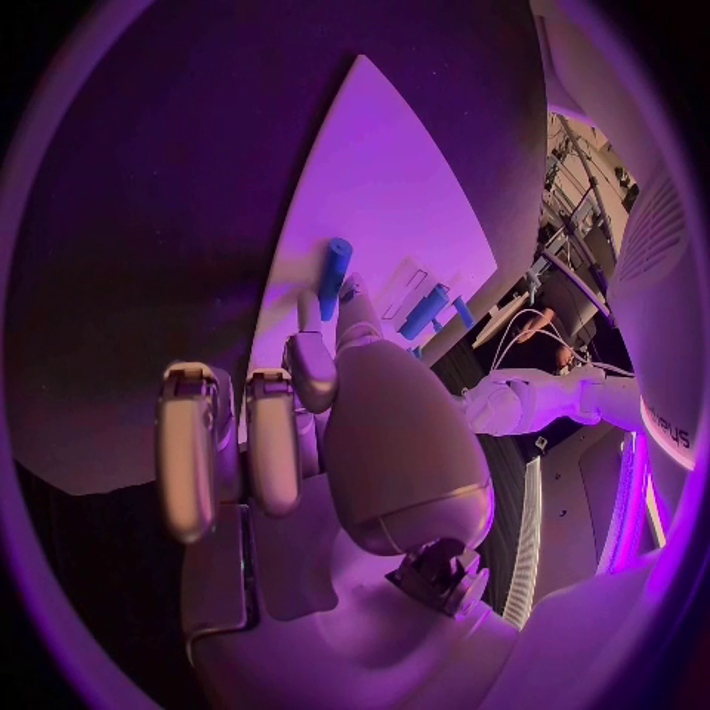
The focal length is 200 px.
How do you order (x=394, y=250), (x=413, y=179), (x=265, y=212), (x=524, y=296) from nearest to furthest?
(x=265, y=212)
(x=413, y=179)
(x=394, y=250)
(x=524, y=296)

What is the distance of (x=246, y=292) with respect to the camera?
0.108 metres

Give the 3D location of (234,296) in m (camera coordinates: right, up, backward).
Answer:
(-0.069, 0.028, -0.105)

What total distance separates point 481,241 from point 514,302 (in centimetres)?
159.7

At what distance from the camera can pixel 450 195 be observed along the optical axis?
124 millimetres

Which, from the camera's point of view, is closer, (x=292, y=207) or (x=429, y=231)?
(x=292, y=207)

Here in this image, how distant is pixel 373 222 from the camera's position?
0.114 meters

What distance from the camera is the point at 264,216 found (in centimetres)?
8.2

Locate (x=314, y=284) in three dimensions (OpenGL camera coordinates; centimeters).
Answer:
(-2.4, 3.7, -12.8)

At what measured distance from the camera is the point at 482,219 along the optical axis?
169mm

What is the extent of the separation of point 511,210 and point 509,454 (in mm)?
2892

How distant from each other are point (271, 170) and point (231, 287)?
5.7cm

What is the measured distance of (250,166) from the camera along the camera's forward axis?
2.46 inches

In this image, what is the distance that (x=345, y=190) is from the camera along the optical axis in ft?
0.294

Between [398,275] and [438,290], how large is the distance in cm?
4.5

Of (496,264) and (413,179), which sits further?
(496,264)

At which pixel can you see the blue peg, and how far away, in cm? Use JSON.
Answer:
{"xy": [335, 275], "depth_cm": 11.1}

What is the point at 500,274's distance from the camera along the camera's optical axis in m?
0.361

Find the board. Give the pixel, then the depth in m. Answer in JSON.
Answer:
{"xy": [377, 193], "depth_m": 0.099}
